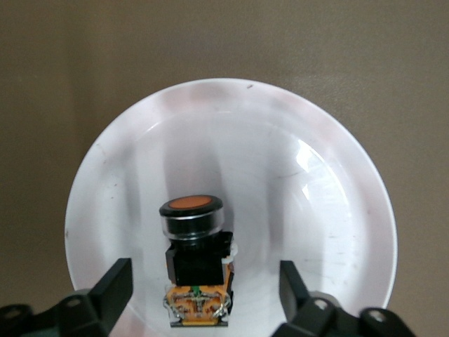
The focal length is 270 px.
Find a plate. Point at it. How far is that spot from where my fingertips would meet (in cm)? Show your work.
Where the fingertips would meet: pixel (208, 268), depth ≈ 16.4 cm
Plate: pixel (299, 187), depth ≈ 15.8 cm
Ahead = object depth - fingertip depth = 15.8 - 16.4 = -0.6 cm
Right of the fingertips ≈ 5.3 cm
Down from the fingertips ≈ -4.9 cm
Distance = sqrt(ahead^2 + right^2 + down^2) = sqrt((-0.6)^2 + 5.3^2 + (-4.9)^2) = 7.2 cm
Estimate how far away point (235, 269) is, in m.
0.168
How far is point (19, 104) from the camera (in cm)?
17.6
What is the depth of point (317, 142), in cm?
15.0
